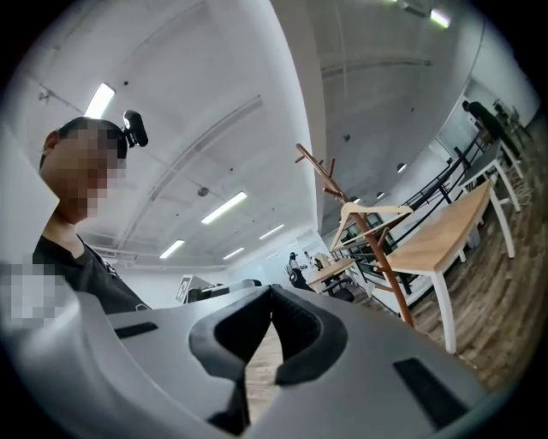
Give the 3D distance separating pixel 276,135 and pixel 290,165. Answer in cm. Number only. 111
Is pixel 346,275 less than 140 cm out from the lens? No.
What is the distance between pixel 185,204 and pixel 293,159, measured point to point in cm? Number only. 308
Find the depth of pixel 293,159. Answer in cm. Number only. 326
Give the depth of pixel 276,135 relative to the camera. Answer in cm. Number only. 245
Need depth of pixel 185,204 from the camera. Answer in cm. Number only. 296
